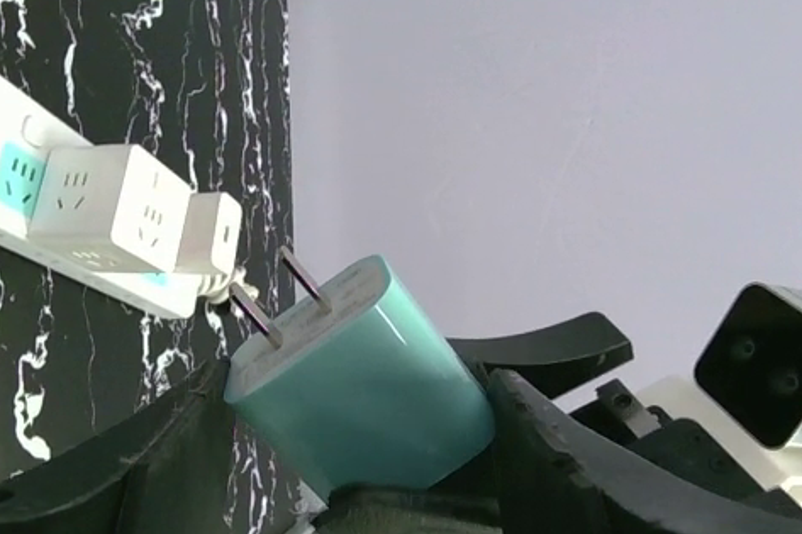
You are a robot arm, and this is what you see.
Estimate the camera's range to the pale blue block at (x=365, y=395).

Roughly 129 mm.

What's the minimum gripper opening that fits around the pale blue block at (x=365, y=395)?

41 mm or so.

What's the z-distance of the plug at (x=109, y=212) from the camera?

About 352 mm.

